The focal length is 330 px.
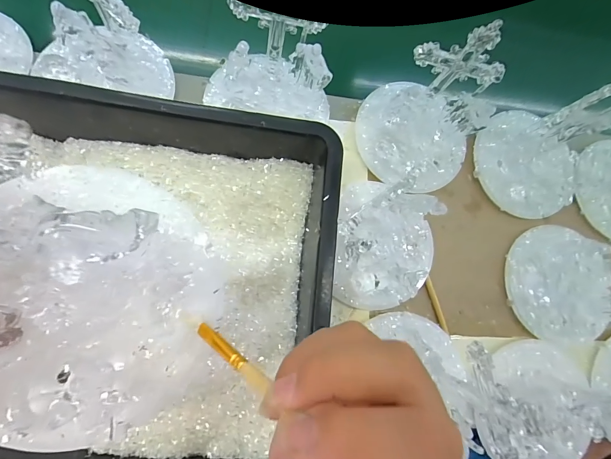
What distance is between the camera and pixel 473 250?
14.08 inches

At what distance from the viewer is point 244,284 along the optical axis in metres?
0.29

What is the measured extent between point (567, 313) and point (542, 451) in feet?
0.45

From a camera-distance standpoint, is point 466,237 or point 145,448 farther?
point 466,237

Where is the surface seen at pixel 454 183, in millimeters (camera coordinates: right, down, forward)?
(170, -53, 371)

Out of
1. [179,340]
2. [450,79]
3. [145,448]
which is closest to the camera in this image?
[179,340]

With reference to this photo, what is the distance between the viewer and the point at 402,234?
1.109 ft

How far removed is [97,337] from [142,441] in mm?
136

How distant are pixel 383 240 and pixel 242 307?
151 mm

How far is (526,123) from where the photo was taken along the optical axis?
1.229ft

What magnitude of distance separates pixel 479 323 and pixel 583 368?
0.12 m

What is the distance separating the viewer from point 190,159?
0.30 meters

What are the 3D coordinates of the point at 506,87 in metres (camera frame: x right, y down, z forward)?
(0.311, -0.219, 0.504)

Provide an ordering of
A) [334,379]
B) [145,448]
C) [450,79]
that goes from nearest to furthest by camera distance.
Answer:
[334,379]
[145,448]
[450,79]

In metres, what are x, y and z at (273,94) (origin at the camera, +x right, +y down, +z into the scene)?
(-0.034, -0.140, 0.340)

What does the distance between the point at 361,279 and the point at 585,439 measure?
266 millimetres

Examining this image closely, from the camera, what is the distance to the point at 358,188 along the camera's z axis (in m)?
0.35

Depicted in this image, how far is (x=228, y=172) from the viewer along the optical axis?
11.79 inches

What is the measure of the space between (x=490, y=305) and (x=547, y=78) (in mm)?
332

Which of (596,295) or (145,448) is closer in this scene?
(145,448)

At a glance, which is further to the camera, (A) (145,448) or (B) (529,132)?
(B) (529,132)

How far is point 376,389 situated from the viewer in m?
0.11

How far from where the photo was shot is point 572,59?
1.409 feet
